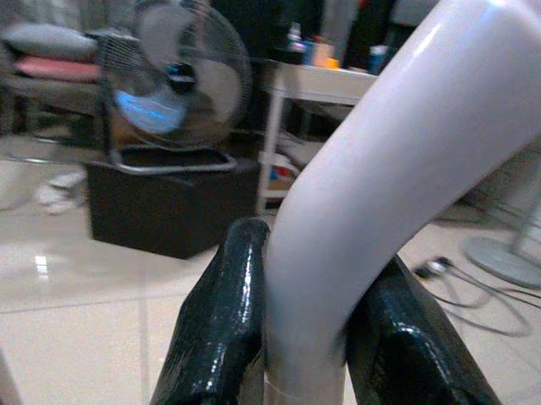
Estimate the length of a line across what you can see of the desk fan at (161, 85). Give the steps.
Actual span ≈ 43.3 cm
Edges: (101, 88), (250, 83)
Span in the image = √((250 − 101)² + (88 − 83)²) = 149 px
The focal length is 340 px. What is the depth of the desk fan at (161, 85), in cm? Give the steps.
Distance = focal length × actual span ÷ span in the image = 340 × 43.3 ÷ 149 = 98.8 cm
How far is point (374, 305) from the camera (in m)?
0.062
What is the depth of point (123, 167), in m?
1.015
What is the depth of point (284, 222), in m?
0.066
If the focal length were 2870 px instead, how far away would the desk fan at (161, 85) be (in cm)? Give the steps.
Distance = focal length × actual span ÷ span in the image = 2870 × 43.3 ÷ 149 = 834.0 cm
